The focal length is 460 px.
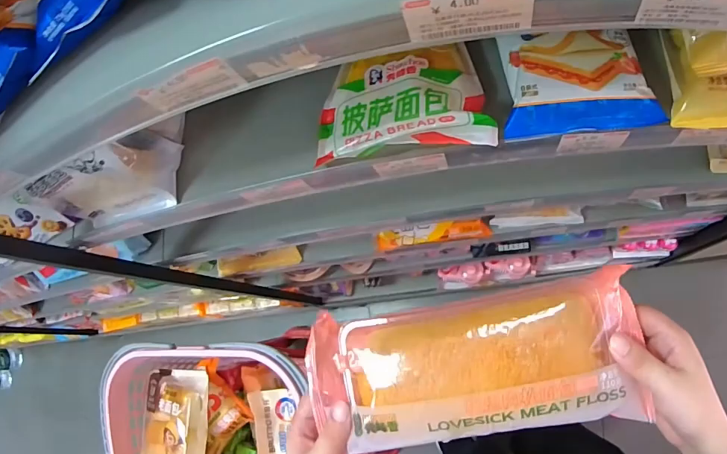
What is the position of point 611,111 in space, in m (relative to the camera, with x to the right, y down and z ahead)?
(0.180, -0.092, 0.299)

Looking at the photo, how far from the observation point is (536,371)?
270mm

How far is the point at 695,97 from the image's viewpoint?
0.885 feet

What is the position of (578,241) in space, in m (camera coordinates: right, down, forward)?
(0.427, 0.024, 0.847)

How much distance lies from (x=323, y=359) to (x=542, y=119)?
24.2 cm

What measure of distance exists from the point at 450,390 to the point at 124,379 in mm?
671

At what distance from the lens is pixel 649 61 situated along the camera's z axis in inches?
12.64

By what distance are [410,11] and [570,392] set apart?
0.778 ft

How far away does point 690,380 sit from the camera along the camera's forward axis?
0.227 m

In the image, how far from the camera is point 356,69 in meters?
0.369

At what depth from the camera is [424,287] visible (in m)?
1.123

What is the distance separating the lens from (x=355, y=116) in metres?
0.360

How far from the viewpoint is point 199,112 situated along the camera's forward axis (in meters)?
0.427

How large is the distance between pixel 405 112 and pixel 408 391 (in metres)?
0.201

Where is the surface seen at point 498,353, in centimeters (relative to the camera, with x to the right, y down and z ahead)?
(8.6, 8.2, 27.8)

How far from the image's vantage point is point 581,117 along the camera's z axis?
0.306 meters

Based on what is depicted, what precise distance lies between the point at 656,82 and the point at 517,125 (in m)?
0.142
